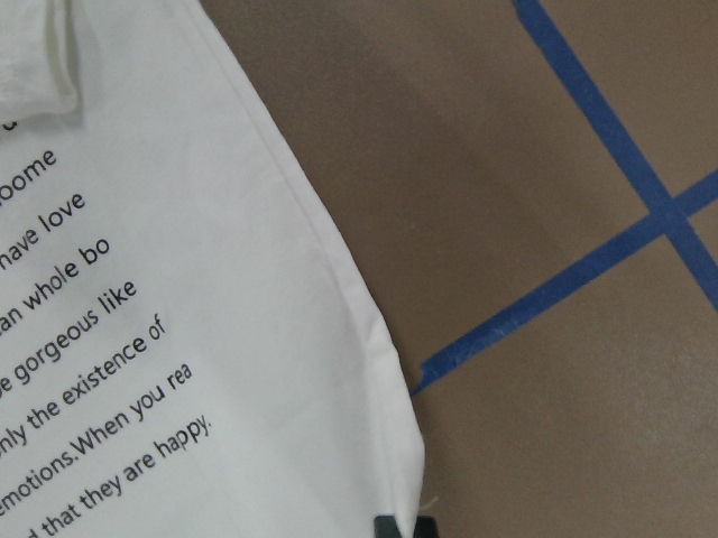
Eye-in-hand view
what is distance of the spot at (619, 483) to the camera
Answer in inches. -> It's roughly 8.6 in from the lens.
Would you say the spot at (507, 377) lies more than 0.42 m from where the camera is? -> No
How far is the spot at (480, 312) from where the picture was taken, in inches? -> I'd say 8.6 in.
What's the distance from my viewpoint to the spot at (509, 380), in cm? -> 21.9 cm or so.
